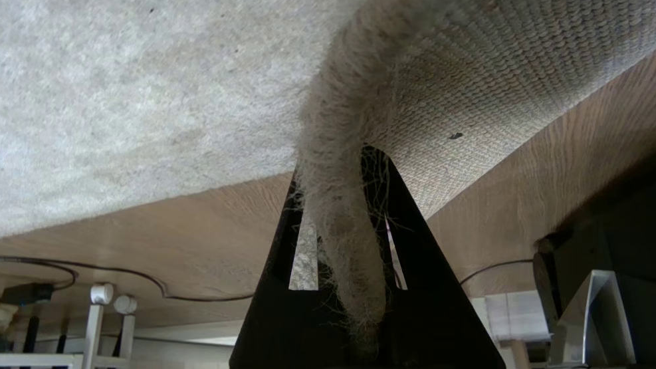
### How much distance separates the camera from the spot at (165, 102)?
343 mm

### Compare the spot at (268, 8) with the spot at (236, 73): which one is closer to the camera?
the spot at (268, 8)

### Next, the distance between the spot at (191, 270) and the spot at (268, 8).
722 mm

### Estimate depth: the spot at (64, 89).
319 mm

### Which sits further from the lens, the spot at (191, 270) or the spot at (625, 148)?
the spot at (191, 270)

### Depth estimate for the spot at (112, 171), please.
447 mm

